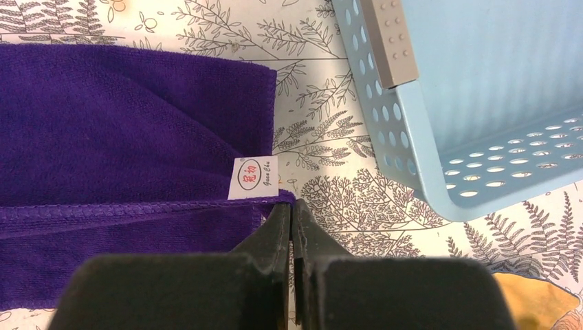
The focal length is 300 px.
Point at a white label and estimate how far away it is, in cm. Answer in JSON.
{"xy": [251, 178], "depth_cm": 14.5}
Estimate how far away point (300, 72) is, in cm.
19.5
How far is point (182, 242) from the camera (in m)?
0.18
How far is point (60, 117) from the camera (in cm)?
17.1
